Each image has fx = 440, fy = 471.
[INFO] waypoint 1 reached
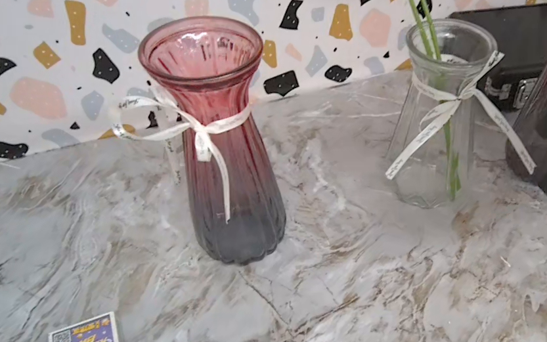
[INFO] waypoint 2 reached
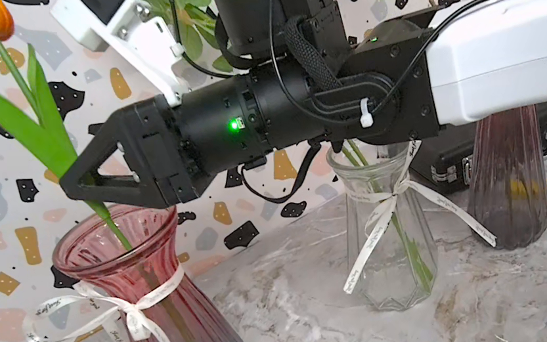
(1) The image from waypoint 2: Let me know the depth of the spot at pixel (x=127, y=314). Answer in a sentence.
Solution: The camera sees the spot at pixel (x=127, y=314) at a depth of 14.6 inches.
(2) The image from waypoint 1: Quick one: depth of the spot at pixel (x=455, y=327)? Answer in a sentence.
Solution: The spot at pixel (x=455, y=327) is at a depth of 16.1 inches.
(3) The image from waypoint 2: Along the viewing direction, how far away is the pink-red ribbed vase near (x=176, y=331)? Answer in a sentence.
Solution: The range from the camera to the pink-red ribbed vase near (x=176, y=331) is 15.2 inches.
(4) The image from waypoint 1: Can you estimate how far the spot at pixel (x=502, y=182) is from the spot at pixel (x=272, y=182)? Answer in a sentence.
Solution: Measured point to point, the spot at pixel (x=272, y=182) and the spot at pixel (x=502, y=182) are 12.2 inches apart.
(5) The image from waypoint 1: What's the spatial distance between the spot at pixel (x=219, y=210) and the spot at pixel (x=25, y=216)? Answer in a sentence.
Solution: In the real scene, the spot at pixel (x=219, y=210) and the spot at pixel (x=25, y=216) are separated by 10.9 inches, point to point.
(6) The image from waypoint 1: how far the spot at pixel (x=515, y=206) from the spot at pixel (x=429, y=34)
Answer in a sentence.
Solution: The distance from the spot at pixel (x=515, y=206) to the spot at pixel (x=429, y=34) is 8.8 inches.
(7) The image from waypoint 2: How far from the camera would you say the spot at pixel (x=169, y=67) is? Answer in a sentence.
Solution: The camera sees the spot at pixel (x=169, y=67) at a depth of 13.2 inches.
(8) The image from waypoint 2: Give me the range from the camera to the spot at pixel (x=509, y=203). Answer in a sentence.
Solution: The distance from the camera to the spot at pixel (x=509, y=203) is 19.1 inches.
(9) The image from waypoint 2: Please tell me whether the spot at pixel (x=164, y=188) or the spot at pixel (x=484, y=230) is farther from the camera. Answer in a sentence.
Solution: Of the pair the spot at pixel (x=164, y=188) and the spot at pixel (x=484, y=230), the one farther out is the spot at pixel (x=484, y=230).
